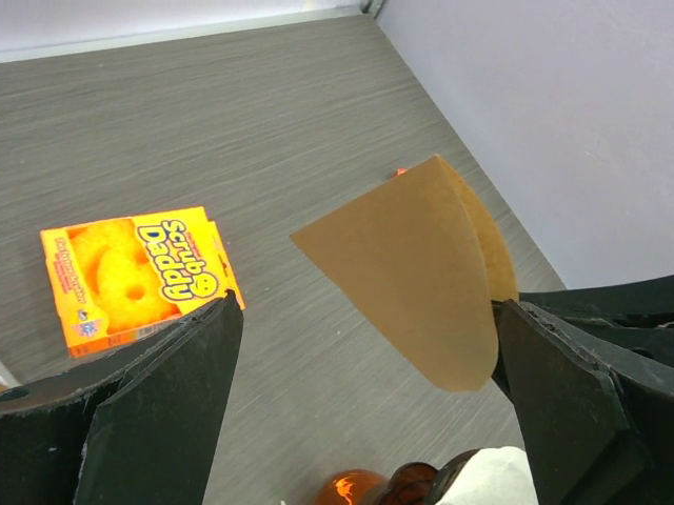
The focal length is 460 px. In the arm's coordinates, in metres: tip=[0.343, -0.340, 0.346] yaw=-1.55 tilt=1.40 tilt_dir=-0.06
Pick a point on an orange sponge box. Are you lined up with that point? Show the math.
Orange sponge box: at (138, 267)
Spot straight below the gripper: (212, 434)
Gap right in the picture ≈ -0.091 m
Gap up in the picture ≈ 0.126 m
Picture right, in the arm's axes = (cos(yaw), sin(yaw)) = (cos(-1.55), sin(-1.55)) = (0.021, -1.000)
Picture up, in the arm's axes = (-sin(yaw), cos(yaw)) = (1.000, 0.021)
Move = gap right · picture right + gap up · picture up = -0.091 · (0.021, -1.000) + 0.126 · (1.000, 0.021) = (0.124, 0.094) m
Goal = tip + move = (0.343, -0.340) + (0.124, 0.094) = (0.467, -0.246) m
Distance to move = √(0.124² + 0.094²) = 0.156 m
Lined up (within 0.02 m)? 0.156 ≥ 0.02, so no
